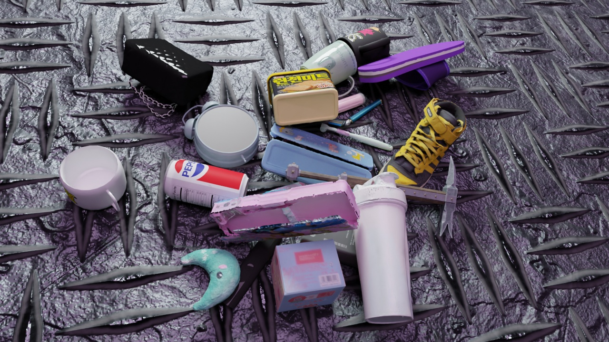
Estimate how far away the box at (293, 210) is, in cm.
66.2
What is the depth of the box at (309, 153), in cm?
82.1
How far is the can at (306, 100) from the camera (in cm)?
85.9
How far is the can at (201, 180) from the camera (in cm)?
74.6
